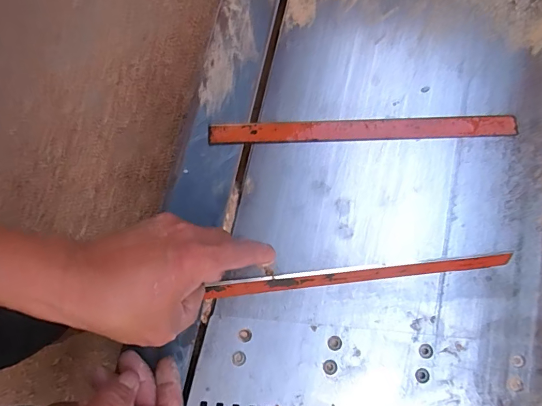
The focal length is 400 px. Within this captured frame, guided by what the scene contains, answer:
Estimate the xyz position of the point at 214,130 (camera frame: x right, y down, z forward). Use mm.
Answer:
(-56, -72, 403)

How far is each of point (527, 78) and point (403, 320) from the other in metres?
0.277

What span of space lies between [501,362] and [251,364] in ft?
0.720

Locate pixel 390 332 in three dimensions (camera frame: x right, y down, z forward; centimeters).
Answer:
(10.6, 11.6, 36.0)

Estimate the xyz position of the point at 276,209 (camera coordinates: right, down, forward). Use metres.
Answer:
(0.005, 0.006, 0.382)

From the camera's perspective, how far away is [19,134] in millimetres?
1329

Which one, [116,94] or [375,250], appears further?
[116,94]

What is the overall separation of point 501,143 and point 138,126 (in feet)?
3.641

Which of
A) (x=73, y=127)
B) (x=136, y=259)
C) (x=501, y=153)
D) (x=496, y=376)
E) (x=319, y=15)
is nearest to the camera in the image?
(x=136, y=259)

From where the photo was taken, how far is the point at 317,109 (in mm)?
407

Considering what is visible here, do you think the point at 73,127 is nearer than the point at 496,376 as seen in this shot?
No

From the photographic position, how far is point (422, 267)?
36.3 centimetres

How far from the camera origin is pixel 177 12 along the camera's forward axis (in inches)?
54.36

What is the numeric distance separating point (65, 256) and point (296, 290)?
0.640 feet

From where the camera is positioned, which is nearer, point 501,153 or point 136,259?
point 136,259

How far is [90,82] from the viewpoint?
1.323 meters

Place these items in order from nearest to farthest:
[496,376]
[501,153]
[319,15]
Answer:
[496,376], [501,153], [319,15]

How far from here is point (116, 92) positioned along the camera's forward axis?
51.82 inches

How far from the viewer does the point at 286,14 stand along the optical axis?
1.422 ft

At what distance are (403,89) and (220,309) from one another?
0.283m

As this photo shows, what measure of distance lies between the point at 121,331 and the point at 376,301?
21.8 centimetres

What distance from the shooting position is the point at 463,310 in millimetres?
363

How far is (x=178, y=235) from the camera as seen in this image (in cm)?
28.8
